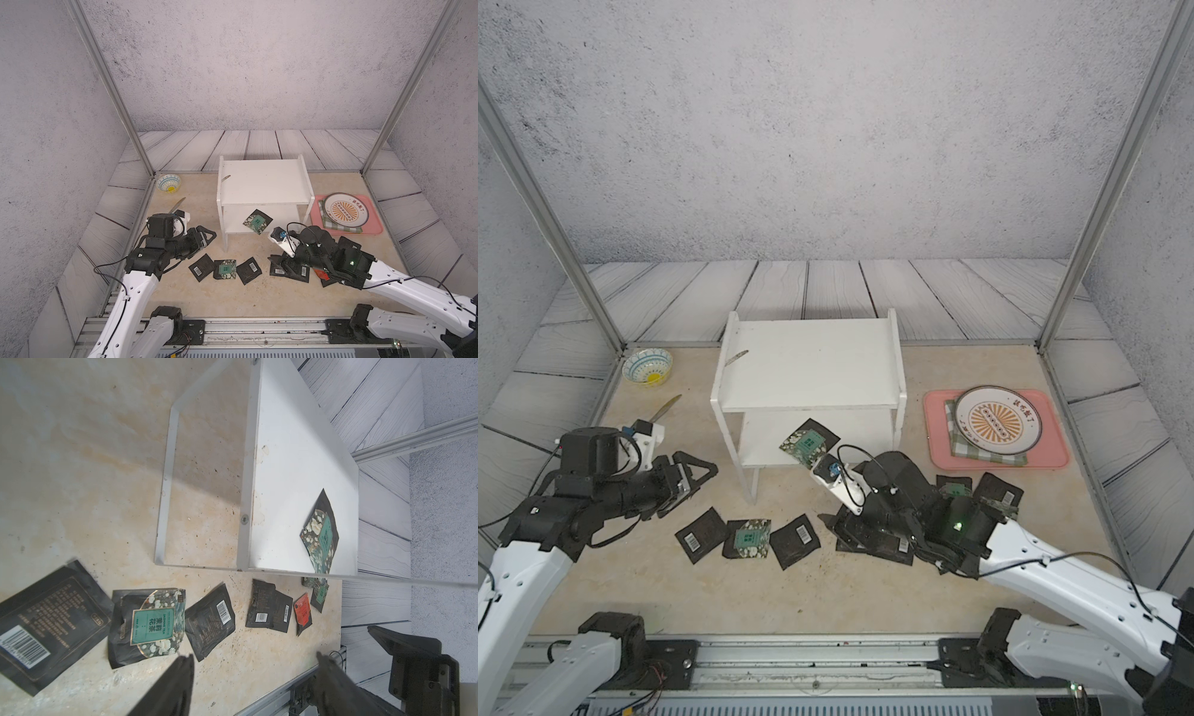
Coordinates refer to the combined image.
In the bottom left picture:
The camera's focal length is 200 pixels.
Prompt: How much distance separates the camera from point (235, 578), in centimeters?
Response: 36.0 cm

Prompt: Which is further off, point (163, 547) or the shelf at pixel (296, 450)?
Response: point (163, 547)

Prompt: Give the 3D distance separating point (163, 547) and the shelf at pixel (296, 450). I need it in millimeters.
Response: 195 mm

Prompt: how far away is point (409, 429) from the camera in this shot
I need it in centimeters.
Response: 67.7 cm

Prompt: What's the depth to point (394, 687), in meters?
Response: 0.244 m

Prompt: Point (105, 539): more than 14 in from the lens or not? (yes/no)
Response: no

